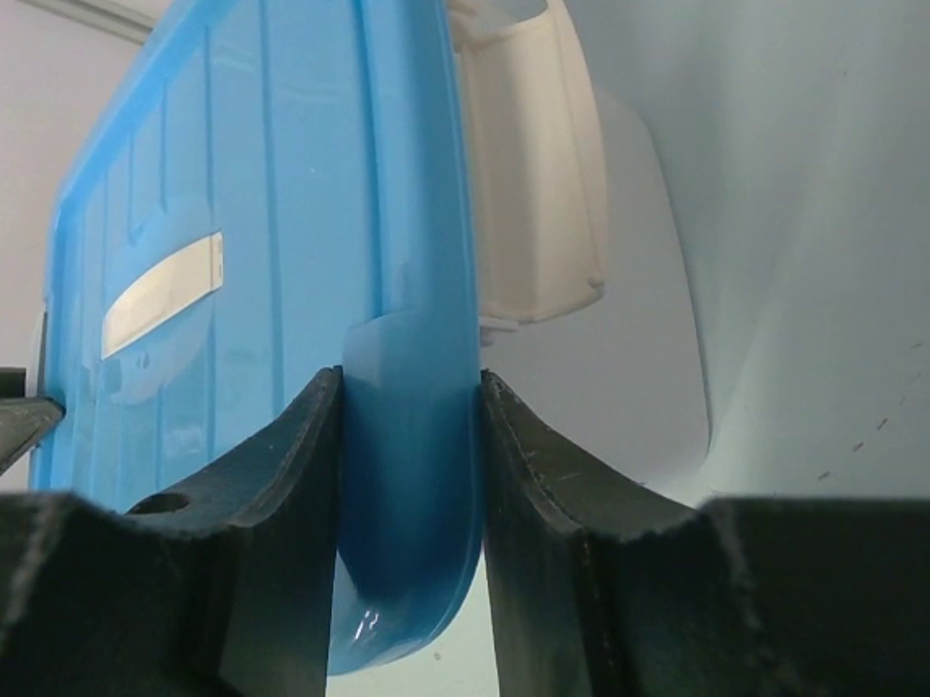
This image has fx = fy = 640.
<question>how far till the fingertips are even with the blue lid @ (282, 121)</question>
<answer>7.4 centimetres.</answer>
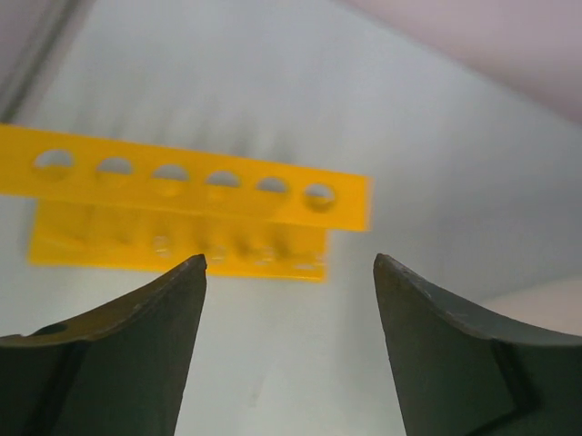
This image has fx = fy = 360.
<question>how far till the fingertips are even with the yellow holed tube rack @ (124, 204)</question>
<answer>5.6 centimetres.</answer>
